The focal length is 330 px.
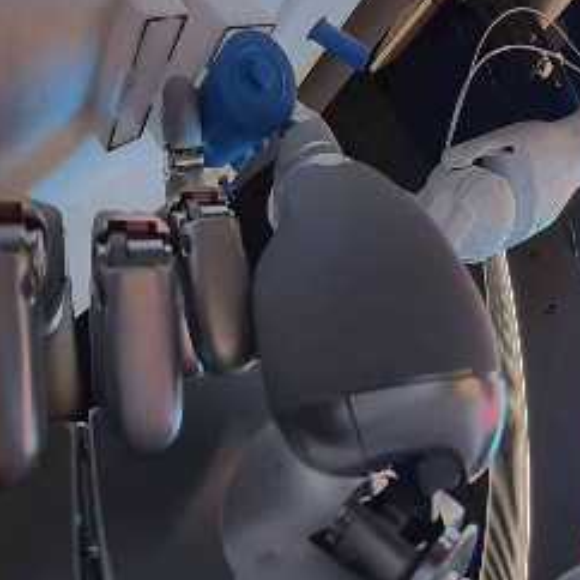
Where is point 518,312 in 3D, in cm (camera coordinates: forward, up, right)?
(221.1, -24.2, 175.9)

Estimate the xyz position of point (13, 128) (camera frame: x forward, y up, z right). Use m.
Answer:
(0.071, 0.035, -0.087)

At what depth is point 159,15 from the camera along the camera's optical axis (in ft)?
0.238

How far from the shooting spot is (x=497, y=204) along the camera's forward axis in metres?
0.297

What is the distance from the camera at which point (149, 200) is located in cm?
22.0

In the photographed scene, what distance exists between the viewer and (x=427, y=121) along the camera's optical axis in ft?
8.022

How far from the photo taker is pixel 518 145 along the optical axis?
1.018ft

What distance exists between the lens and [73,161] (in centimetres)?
11.2

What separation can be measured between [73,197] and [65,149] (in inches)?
1.47

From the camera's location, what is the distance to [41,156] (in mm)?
93

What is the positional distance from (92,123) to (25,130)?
3.0 cm

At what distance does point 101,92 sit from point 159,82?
0.071 ft

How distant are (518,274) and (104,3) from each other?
3036 mm

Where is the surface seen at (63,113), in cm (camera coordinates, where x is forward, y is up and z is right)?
(8.6, 4.5, -7.9)

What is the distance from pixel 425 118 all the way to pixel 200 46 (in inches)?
111.77

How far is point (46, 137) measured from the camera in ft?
0.288

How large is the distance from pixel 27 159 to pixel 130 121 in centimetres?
4.2

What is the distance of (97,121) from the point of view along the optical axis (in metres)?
0.100
